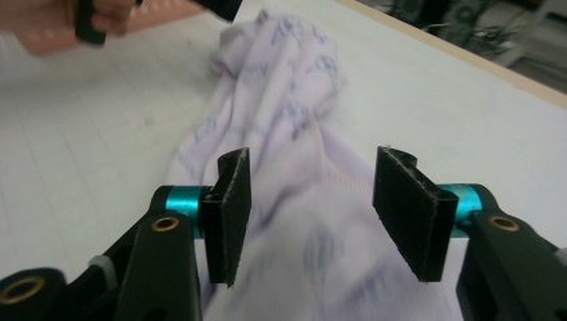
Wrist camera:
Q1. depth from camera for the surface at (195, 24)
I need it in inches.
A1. In this image, the depth of the surface at (195, 24) is roughly 15.1 inches.

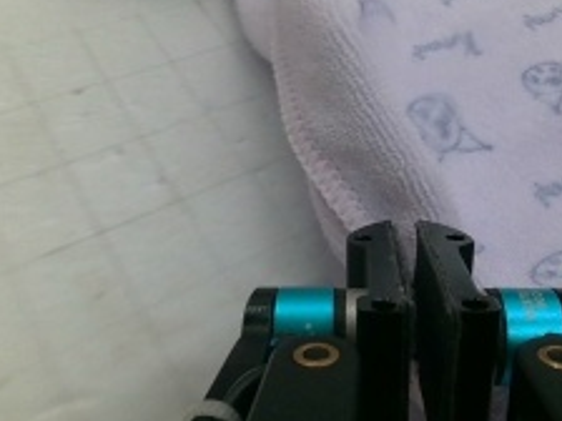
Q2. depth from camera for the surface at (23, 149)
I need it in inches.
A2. In this image, the depth of the surface at (23, 149) is roughly 5.8 inches.

